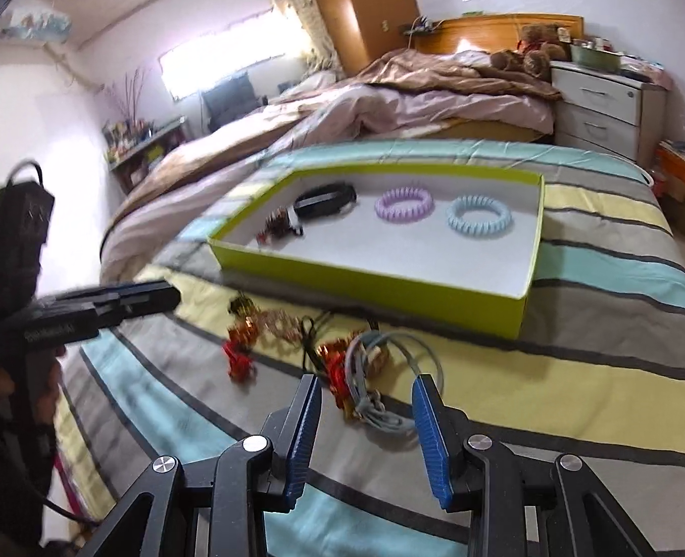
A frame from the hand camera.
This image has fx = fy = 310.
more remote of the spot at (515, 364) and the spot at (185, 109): the spot at (185, 109)
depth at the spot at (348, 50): 213 cm
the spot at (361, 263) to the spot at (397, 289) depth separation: 6 cm
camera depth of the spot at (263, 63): 234 cm
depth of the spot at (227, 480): 6 cm
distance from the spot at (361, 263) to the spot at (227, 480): 19 cm
